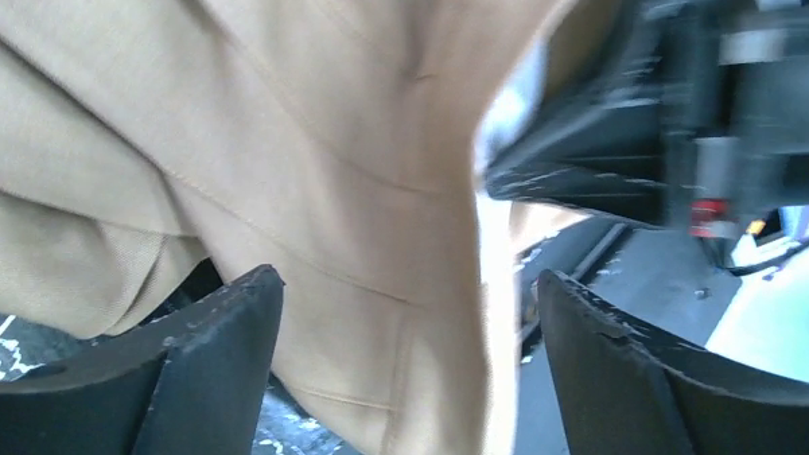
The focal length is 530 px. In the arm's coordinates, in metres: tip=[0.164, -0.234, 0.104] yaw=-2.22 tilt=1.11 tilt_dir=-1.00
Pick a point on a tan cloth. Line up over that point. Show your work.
Tan cloth: pixel (248, 76)
Spot straight below the gripper: (329, 280)
Gap right in the image ≈ -0.037 m
Gap up in the image ≈ 0.066 m
Image right, in the arm's axes = (cos(yaw), sin(yaw)) = (cos(-2.22), sin(-2.22)) = (-0.605, -0.797)
Image up, in the arm's axes = (-sin(yaw), cos(yaw)) = (0.797, -0.605)
Move = gap right × image right + gap up × image up = -0.037 × (-0.605, -0.797) + 0.066 × (0.797, -0.605) = (0.075, -0.010) m
Goal = tip + move = (0.164, -0.234) + (0.075, -0.010) = (0.239, -0.244) m
Distance to move = √(0.075² + (-0.010)²) = 0.076 m
Lined up before the move (within 0.02 m)? 0.076 ≥ 0.02, so no
